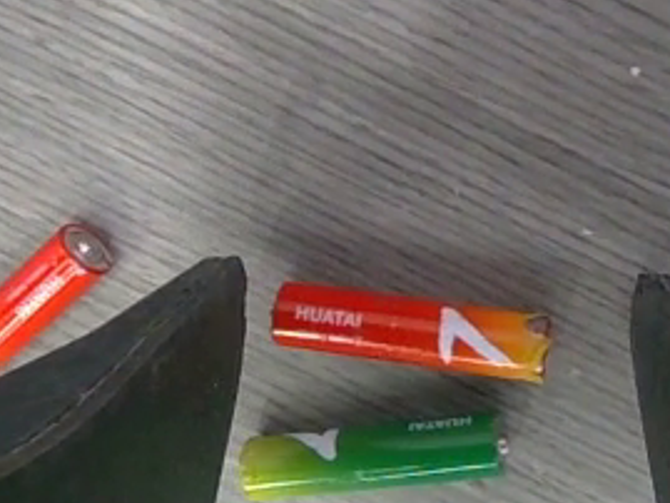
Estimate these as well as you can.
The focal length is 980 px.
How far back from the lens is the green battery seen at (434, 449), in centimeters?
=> 15.2 centimeters
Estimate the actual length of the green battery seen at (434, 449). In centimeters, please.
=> 4.3 centimeters
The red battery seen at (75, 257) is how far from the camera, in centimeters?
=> 15.2 centimeters
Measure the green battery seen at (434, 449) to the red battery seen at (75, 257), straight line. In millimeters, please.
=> 64 millimeters
